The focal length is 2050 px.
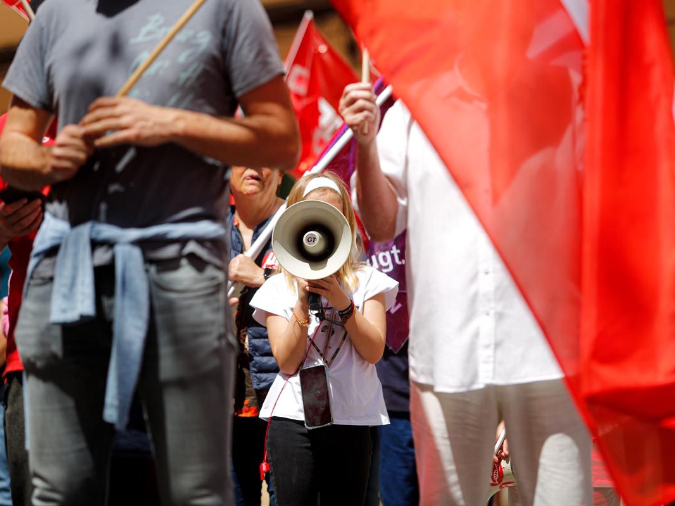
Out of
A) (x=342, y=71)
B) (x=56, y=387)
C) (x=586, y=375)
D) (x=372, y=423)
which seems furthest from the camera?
(x=342, y=71)

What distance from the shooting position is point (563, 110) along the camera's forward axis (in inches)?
221

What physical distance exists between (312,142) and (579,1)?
8457mm

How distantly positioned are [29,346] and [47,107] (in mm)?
642

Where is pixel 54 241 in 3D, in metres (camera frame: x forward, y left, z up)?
(4.68, 0.65, 0.03)

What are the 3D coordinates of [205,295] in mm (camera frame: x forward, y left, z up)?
(4573, 294, -95)

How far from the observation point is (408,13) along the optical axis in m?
5.88

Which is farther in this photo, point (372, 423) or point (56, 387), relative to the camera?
point (372, 423)

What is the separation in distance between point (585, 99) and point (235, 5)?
50.4 inches

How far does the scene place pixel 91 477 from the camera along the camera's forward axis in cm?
461

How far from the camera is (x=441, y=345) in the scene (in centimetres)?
565

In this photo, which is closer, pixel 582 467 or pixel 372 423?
pixel 582 467

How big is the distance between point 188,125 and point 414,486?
4.37 meters

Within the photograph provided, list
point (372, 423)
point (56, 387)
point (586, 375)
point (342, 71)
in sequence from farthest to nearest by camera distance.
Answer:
point (342, 71) → point (372, 423) → point (586, 375) → point (56, 387)

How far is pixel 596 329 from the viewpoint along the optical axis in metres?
5.45

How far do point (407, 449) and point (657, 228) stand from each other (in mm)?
3272

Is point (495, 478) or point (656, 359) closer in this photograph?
point (656, 359)

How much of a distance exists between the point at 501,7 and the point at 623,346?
0.98 m

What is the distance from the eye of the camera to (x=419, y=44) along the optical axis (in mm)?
5833

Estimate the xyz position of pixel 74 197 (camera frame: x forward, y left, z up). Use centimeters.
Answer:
(471, 61, 13)

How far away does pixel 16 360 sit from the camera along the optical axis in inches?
269

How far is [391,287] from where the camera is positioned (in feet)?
25.5

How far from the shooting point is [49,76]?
15.9 feet
